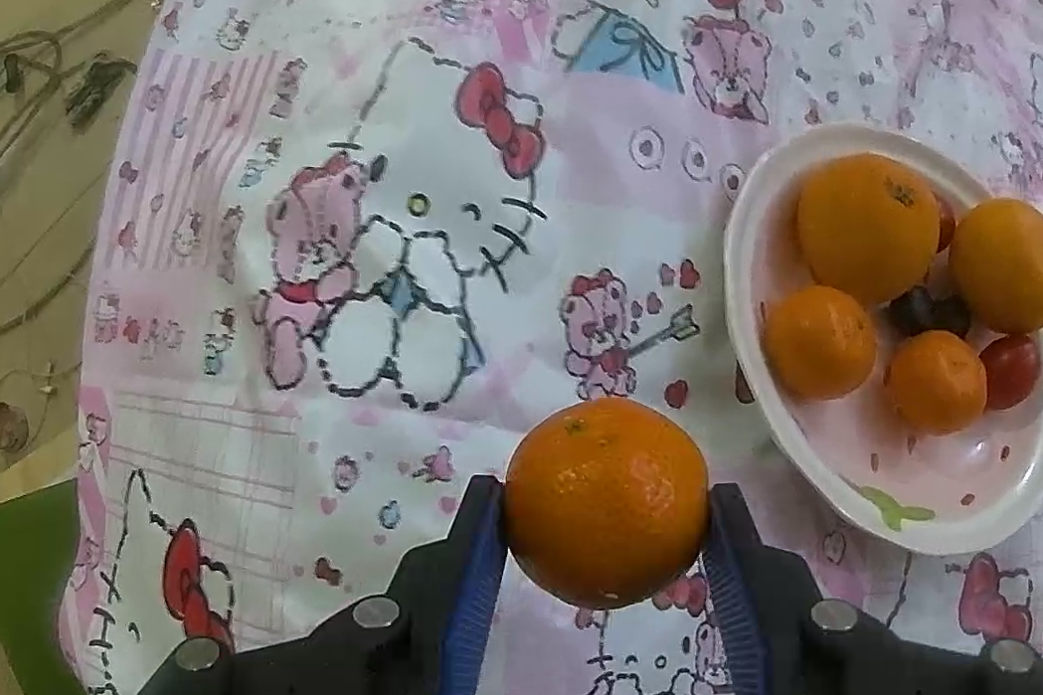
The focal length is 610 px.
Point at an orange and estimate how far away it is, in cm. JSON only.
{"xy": [608, 501], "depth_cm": 10.5}
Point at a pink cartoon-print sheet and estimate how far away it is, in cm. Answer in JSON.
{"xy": [401, 183], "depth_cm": 20.1}
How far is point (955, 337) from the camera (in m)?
0.230
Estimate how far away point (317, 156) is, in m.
0.200
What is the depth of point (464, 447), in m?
0.191
